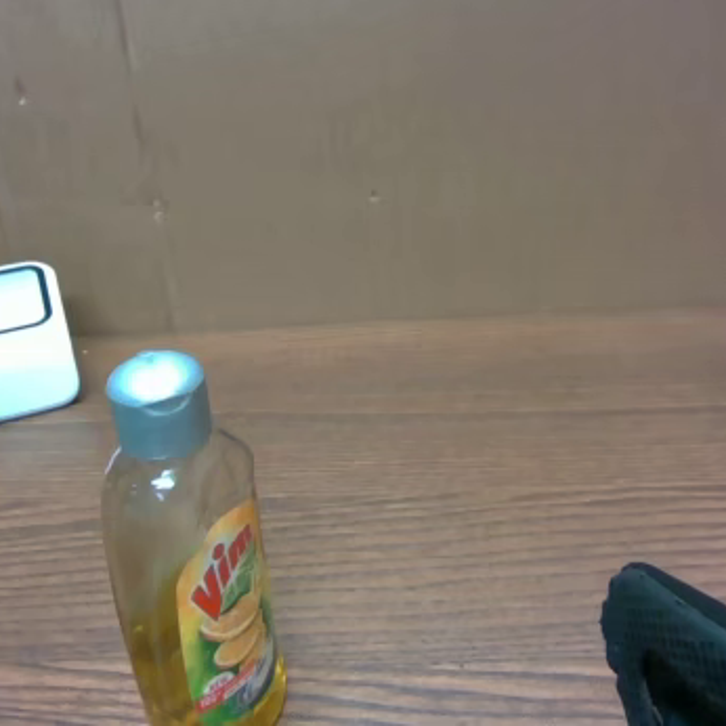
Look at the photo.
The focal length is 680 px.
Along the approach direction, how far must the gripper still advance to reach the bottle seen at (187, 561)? about 9.9 centimeters
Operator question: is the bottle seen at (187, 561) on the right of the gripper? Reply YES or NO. NO
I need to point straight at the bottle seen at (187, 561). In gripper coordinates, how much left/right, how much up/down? left: 3.1 centimeters, down: 8.4 centimeters
